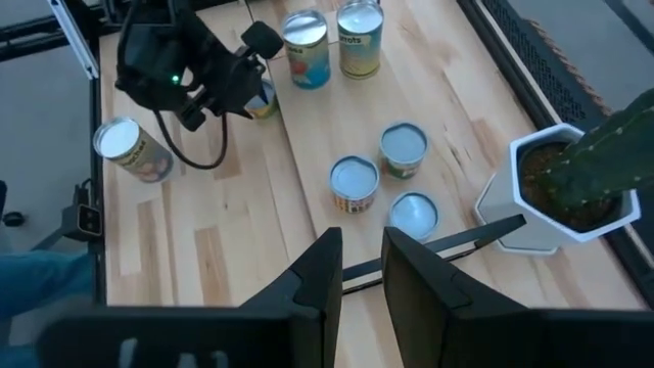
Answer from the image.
Along the gripper's pointing direction, the white hexagonal pot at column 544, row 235 lies ahead of the fingertips by 25 cm.
Relative to the gripper, the white hexagonal pot is on the right.
